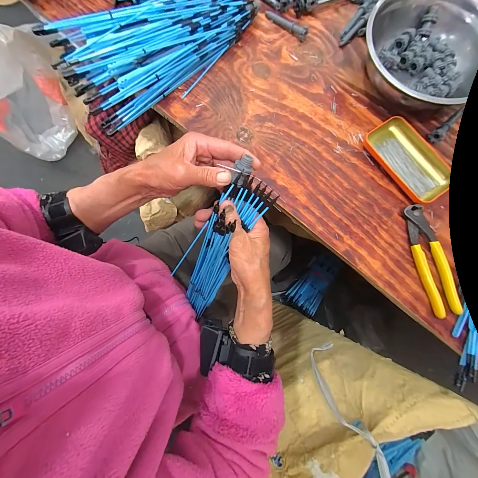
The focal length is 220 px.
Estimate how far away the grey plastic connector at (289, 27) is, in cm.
41.8
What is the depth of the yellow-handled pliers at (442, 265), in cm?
32.9
